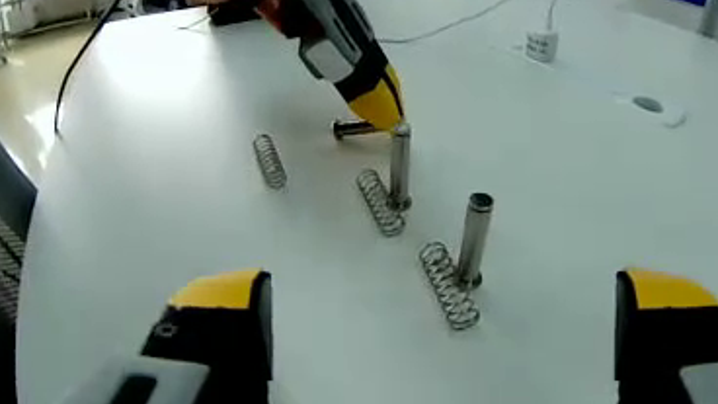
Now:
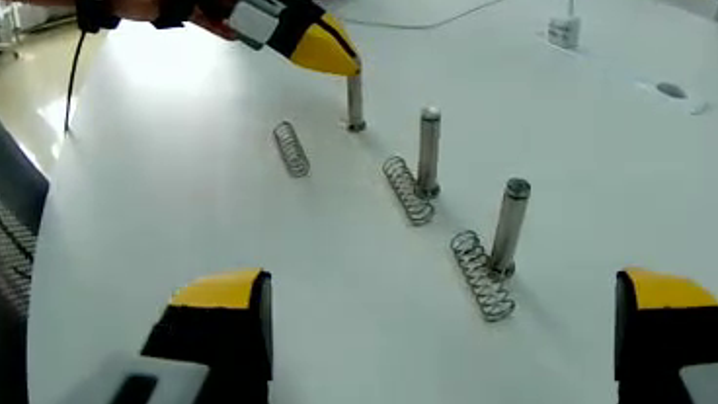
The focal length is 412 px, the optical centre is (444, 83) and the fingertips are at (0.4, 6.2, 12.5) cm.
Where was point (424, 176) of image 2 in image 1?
[396, 189]
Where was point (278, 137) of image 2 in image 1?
[257, 149]
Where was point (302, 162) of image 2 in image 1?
[280, 174]
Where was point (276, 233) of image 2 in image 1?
[258, 242]
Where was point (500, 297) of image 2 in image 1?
[466, 306]
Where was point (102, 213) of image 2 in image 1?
[91, 219]
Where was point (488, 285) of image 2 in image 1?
[454, 294]
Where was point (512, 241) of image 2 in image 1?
[477, 252]
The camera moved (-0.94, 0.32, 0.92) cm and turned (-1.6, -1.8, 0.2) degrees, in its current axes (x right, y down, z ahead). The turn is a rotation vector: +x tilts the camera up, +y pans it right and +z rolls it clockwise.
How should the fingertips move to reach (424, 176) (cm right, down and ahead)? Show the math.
In image 1: (396, 189)
Lens distortion: too large to triangulate
Estimated depth ≈ 24.5 cm
Right of the camera ≈ -1.2 cm
Down from the camera ≈ 5.7 cm
From the fingertips = (right, down, depth) - fingertips = (-1.2, 5.7, 24.5) - (0.4, 6.2, 12.5) = (-1.6, -0.5, 12.0) cm
If I closed now, would that point be between the fingertips? no
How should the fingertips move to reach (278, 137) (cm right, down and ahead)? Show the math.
In image 1: (257, 149)
Lens distortion: too large to triangulate
Estimated depth ≈ 28.4 cm
Right of the camera ≈ -12.2 cm
Down from the camera ≈ 4.0 cm
From the fingertips = (right, down, depth) - fingertips = (-12.2, 4.0, 28.4) - (0.4, 6.2, 12.5) = (-12.6, -2.2, 15.9) cm
If I closed now, would that point be between the fingertips? no
